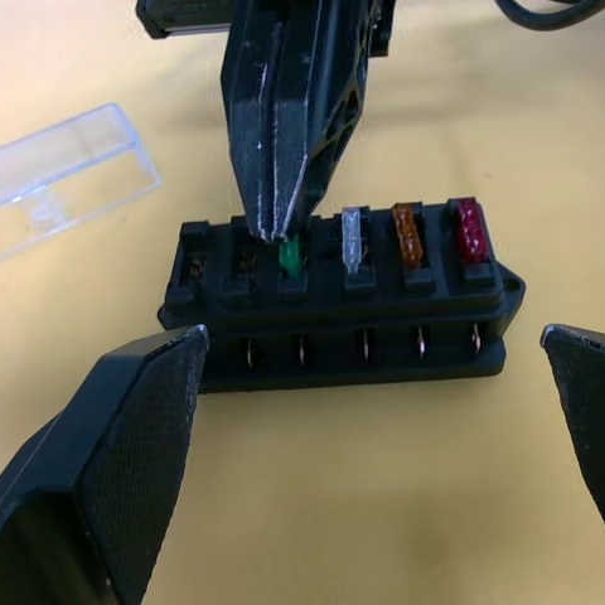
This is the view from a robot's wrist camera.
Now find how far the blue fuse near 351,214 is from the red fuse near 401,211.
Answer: 0.6 inches
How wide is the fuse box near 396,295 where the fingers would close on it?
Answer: 1.8 inches
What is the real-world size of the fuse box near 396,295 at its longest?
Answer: 4.0 inches
